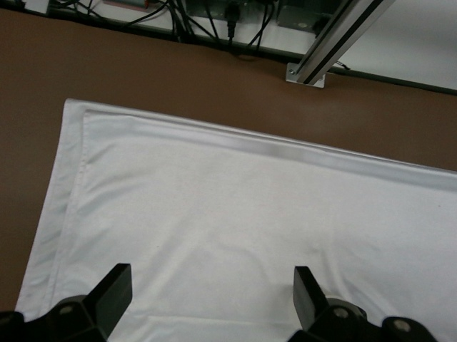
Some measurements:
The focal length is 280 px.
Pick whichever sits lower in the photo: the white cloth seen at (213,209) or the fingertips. the fingertips
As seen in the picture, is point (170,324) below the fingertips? yes
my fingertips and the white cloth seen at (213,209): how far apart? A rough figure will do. about 35cm
